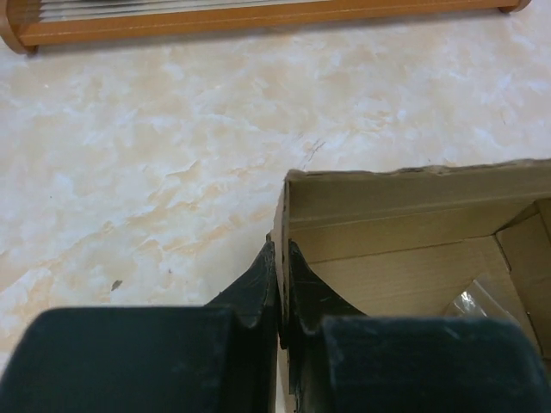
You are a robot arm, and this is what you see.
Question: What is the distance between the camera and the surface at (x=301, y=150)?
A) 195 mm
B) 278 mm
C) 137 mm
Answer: B) 278 mm

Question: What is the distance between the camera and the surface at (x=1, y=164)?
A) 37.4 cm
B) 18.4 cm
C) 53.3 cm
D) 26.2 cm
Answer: D) 26.2 cm

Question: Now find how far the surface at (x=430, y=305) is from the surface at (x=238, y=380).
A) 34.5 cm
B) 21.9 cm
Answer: B) 21.9 cm

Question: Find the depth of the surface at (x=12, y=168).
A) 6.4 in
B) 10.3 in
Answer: B) 10.3 in

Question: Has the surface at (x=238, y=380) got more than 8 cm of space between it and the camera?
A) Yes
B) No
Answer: B) No

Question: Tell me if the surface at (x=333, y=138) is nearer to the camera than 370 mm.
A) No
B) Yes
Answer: B) Yes

